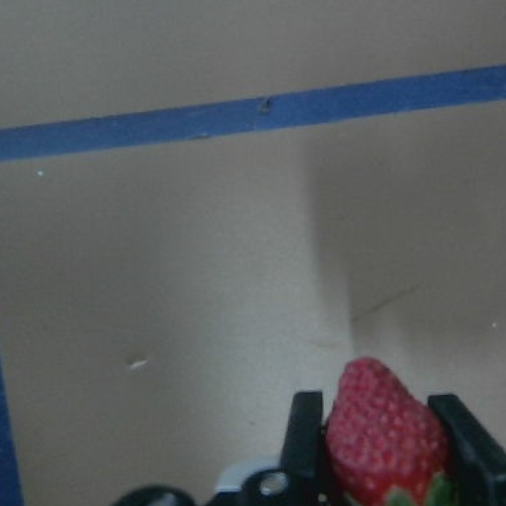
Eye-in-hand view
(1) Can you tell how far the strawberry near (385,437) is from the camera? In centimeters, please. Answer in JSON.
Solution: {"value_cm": 13.0}
